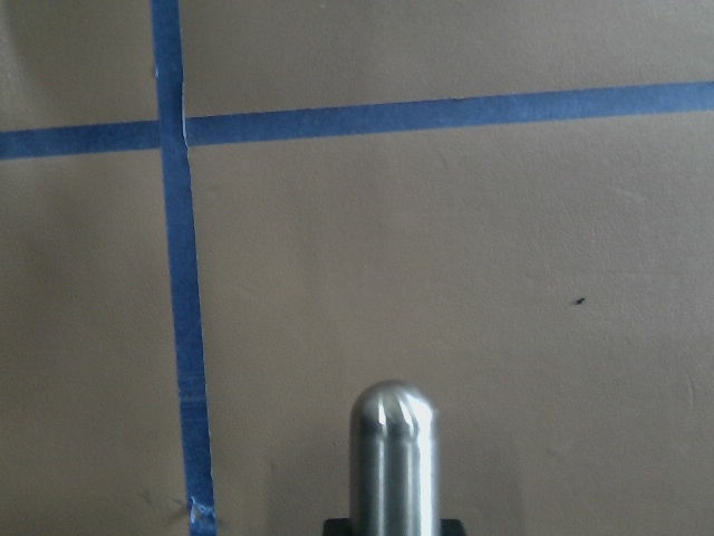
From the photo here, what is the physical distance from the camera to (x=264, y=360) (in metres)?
0.181

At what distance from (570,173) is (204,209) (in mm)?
126

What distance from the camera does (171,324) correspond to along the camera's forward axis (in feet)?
0.593

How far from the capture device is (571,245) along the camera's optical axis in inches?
6.99

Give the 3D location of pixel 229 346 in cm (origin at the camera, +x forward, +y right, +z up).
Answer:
(18.1, -4.5, -2.6)

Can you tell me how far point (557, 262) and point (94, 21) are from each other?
18.0 centimetres

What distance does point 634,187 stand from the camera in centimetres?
17.7

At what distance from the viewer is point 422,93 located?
0.581 ft

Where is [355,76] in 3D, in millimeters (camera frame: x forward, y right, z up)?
(177, -1, 66)

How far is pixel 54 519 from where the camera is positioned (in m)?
0.183

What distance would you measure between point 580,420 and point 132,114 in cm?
18.7

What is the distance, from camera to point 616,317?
0.584 ft

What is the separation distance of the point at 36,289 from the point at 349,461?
125mm

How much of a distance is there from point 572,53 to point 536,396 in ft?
0.387

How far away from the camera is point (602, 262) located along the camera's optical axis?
0.582 feet

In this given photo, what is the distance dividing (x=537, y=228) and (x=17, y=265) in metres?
0.181

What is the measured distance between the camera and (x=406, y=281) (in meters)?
0.179

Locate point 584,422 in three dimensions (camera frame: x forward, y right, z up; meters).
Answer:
(0.179, 0.078, -0.052)
